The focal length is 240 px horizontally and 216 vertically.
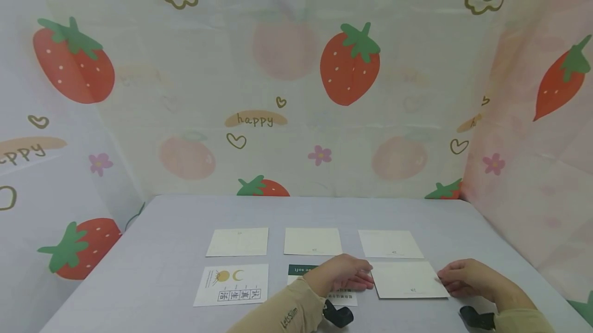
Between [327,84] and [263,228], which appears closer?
[327,84]

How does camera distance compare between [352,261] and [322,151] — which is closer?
[352,261]

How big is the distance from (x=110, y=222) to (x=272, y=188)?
45.1 cm

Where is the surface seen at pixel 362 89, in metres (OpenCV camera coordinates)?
(0.154, -0.211, 0.584)

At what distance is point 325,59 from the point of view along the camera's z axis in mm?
547

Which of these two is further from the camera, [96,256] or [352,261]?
[96,256]

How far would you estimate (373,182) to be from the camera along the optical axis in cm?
74.7

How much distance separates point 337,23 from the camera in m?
0.506

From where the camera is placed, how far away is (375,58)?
21.43 inches

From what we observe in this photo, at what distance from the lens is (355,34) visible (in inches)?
20.17

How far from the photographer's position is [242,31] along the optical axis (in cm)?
49.9

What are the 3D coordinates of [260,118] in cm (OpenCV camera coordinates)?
(-10.3, -14.0, 62.0)

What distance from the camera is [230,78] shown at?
1.836 ft

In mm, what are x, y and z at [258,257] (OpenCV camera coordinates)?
(-99, 243, 569)

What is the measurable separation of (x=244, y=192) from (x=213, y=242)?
0.201 meters

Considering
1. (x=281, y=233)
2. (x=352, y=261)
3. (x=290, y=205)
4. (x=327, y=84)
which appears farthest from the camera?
(x=290, y=205)

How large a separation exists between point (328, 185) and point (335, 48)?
1.398ft

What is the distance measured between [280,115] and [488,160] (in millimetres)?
622

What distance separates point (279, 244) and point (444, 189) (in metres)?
0.547

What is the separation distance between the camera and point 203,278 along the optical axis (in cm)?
51.5

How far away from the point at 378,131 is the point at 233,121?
0.392 meters

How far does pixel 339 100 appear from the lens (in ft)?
1.970

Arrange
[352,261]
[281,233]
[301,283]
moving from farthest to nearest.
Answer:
1. [281,233]
2. [352,261]
3. [301,283]
